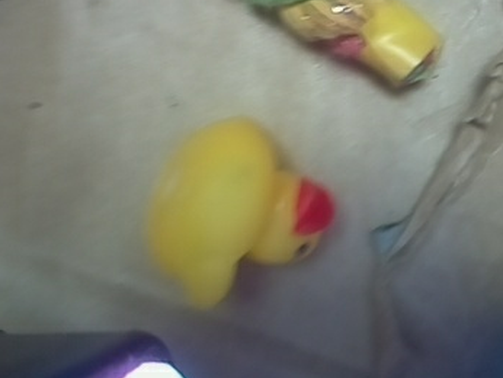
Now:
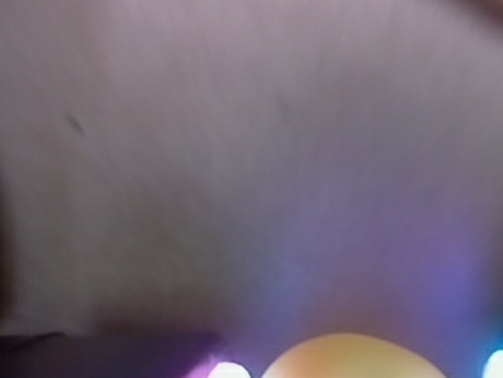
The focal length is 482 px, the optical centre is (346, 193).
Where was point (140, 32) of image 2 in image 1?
[84, 49]
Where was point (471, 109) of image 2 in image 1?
[290, 110]
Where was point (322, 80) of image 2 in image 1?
[196, 86]
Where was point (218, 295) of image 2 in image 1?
[120, 228]
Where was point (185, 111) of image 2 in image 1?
[108, 100]
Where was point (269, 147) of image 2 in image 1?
[161, 127]
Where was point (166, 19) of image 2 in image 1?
[101, 42]
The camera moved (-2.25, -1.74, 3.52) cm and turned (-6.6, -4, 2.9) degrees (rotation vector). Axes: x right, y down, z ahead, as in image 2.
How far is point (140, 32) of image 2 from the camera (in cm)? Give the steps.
In image 1: (84, 49)
Lens distortion: too large to triangulate
Estimated depth: about 6.1 cm
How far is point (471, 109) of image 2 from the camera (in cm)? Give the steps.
In image 1: (290, 110)
Lens distortion: small
Corrected for the turn = (290, 110) rotated by (6.6, 4, -2.9) degrees = (317, 54)
Parallax in x = 317 - 471 = -154 px
Pixels from centre = 317 - 346 = -29 px
Depth = (focal length * move right - pixels from centre * move ahead) / parallax = (482 * (-2.25) - (-29) * 3.52) / (-154) = (-1084.5 - (-102.08)) / (-154) = -982.42 / (-154) = 6.4 cm
